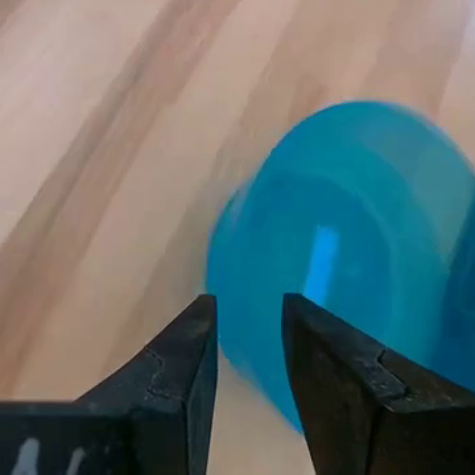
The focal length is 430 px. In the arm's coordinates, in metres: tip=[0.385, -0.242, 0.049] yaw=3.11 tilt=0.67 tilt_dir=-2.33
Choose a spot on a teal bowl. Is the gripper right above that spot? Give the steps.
Teal bowl: pixel (380, 251)
Spot straight below the gripper: (162, 310)
Offset right in the image: about 0.092 m
Offset up in the image: about 0.026 m
Image right, in the arm's axes = (cos(yaw), sin(yaw)) = (cos(3.11), sin(3.11)) = (-1.000, 0.032)
Image up, in the arm's axes = (-sin(yaw), cos(yaw)) = (-0.032, -1.000)
Move = offset right * image right + offset up * image up = 0.092 * (-1.000, 0.032) + 0.026 * (-0.032, -1.000) = (-0.093, -0.023) m
Goal = tip + move = (0.385, -0.242) + (-0.093, -0.023) = (0.292, -0.265) m
Length of the move = sqrt((-0.093)^2 + (-0.023)^2) = 0.096 m
Lined up (within 0.02 m)? 0.096 >= 0.02, so no
